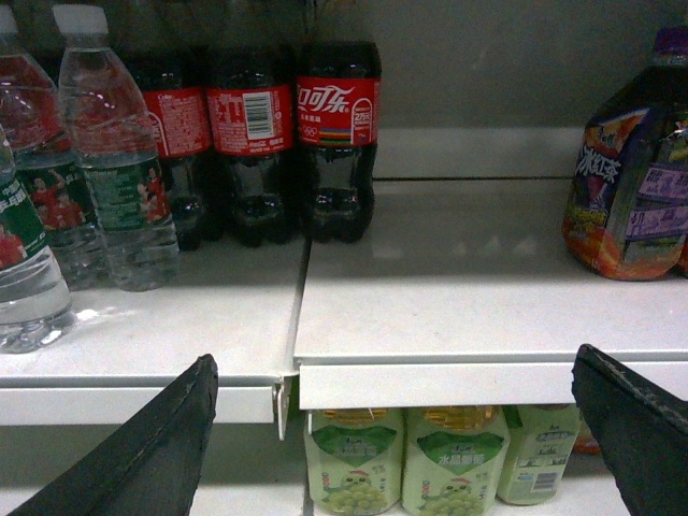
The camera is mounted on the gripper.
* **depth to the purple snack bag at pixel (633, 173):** 33 cm
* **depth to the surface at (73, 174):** 35 cm
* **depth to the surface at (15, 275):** 29 cm
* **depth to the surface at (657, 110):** 32 cm
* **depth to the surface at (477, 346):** 30 cm
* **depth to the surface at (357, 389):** 29 cm
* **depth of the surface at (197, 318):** 35 cm
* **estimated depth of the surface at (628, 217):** 35 cm
